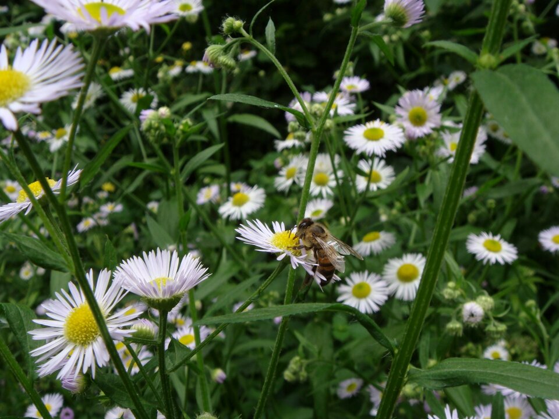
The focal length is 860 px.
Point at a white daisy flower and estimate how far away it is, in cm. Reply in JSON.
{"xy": [80, 329], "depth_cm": 16.7}
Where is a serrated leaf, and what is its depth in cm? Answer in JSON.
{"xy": [259, 103], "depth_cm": 18.1}
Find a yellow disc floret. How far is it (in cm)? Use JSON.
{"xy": [81, 326], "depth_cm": 16.7}
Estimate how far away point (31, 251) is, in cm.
14.9
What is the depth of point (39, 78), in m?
0.146
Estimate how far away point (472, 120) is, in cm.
15.4
